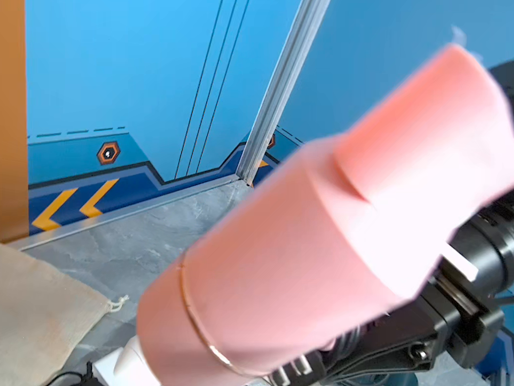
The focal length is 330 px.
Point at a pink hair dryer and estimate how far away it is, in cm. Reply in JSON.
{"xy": [315, 257], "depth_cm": 10.3}
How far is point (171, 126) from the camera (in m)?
0.67
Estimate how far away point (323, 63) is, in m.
0.78
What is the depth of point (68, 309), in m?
0.45
